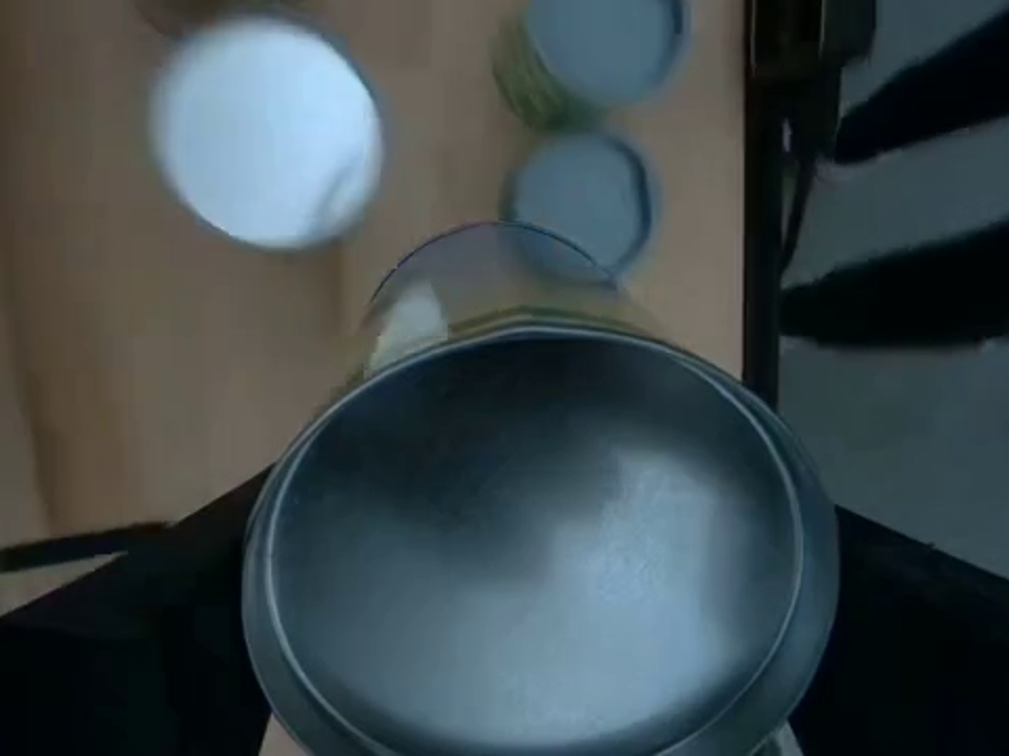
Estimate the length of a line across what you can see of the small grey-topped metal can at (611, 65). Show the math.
Physical size ≈ 7.5 cm
Edges: (495, 65), (677, 65)
Size in pixels = 677 - 495 = 182 px
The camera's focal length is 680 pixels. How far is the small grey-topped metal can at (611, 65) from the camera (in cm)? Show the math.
Depth = focal length * physical size / size in pixels = 680 * 7.5 / 182 = 28.0 cm
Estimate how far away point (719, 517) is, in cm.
7.9
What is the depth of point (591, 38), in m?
0.259
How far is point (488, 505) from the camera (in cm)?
8.1
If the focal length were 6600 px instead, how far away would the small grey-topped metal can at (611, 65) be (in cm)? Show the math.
Depth = focal length * physical size / size in pixels = 6600 * 7.5 / 182 = 272.0 cm
